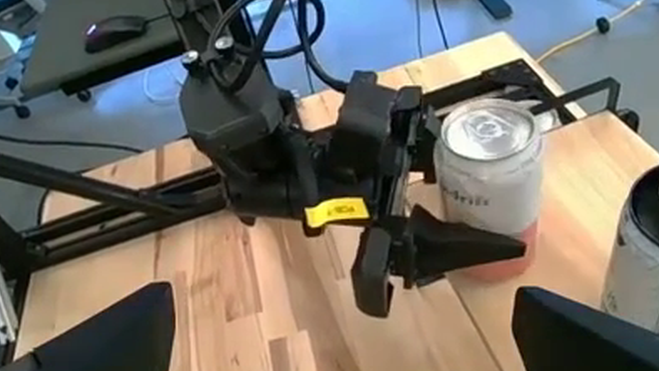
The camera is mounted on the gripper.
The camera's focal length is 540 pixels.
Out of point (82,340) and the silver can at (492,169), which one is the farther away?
The silver can at (492,169).
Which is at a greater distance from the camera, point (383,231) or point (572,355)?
Point (383,231).
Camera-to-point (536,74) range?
74.8 centimetres.
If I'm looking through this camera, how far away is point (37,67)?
104.2 centimetres.
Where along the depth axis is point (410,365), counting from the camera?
52.0 centimetres.
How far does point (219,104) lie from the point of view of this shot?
33.6 centimetres.
